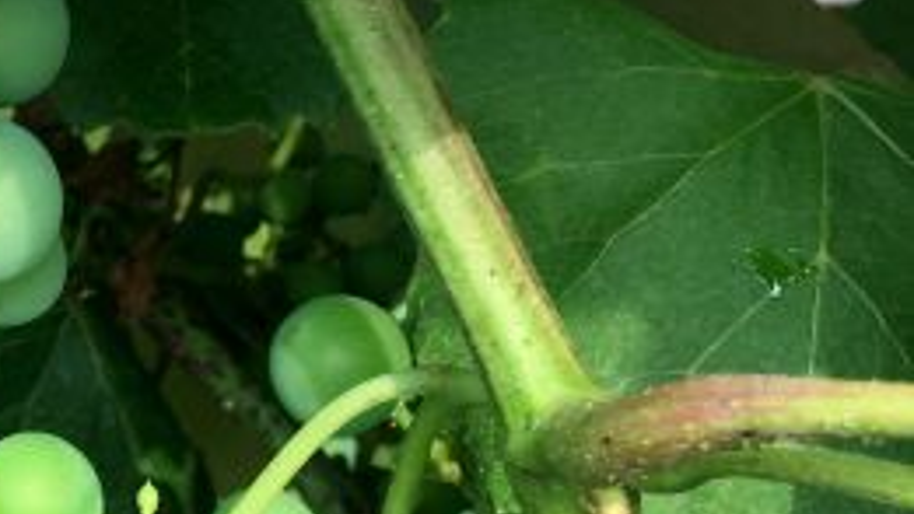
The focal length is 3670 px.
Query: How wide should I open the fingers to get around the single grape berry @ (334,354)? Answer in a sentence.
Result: I'd put it at 1.5 centimetres.
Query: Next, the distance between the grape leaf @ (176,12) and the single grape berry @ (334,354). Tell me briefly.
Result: Best guess: 6.6 centimetres.
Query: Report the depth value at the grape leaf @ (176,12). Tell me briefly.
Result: 45.1 centimetres or so.
